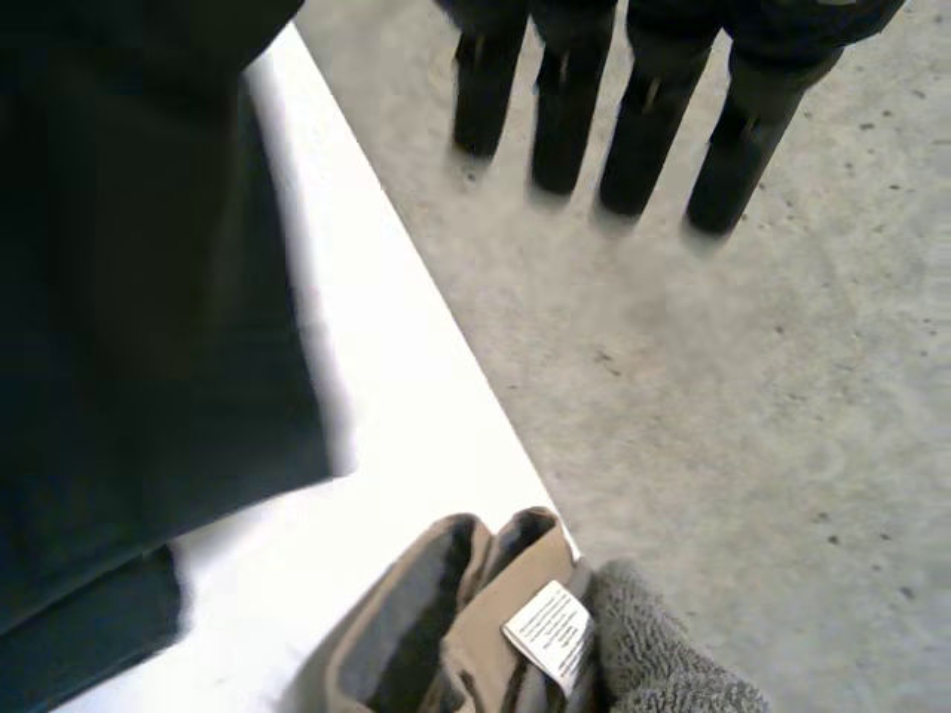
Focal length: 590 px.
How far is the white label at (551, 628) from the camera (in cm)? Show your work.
Real span ≈ 2.9 cm
Endpoints: (526, 604), (582, 657)
Span in the image = sqrt((582 - 526)^2 + (657 - 604)^2) = 77 px
Distance = focal length * real span / span in the image = 590 * 2.9 / 77 = 22.2 cm
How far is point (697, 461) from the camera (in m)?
0.524
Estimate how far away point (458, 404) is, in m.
0.455
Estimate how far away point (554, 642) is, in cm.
22.7
